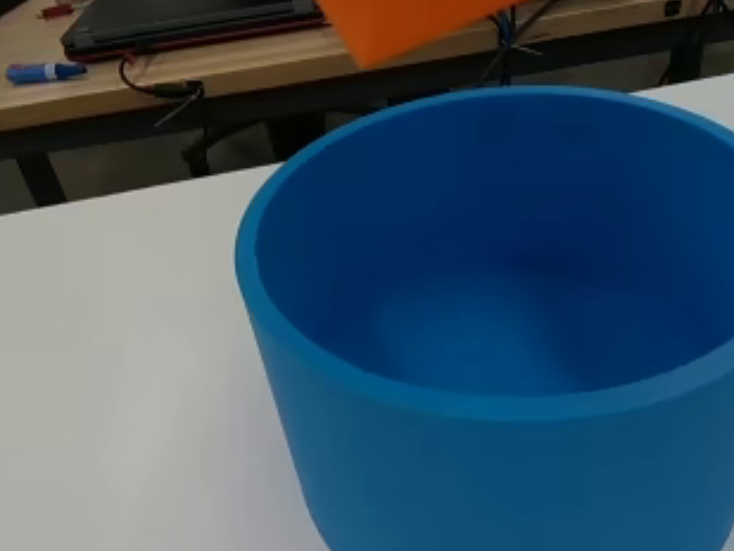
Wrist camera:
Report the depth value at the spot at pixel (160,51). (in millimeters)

About 1003 mm.

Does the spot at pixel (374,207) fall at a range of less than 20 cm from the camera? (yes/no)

No.

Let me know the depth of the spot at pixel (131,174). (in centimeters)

About 239.1 cm.

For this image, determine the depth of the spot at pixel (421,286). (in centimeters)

About 32.4 cm.

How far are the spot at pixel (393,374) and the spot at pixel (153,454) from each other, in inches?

About 4.1 in.

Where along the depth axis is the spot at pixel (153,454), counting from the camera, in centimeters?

About 29.4 cm.

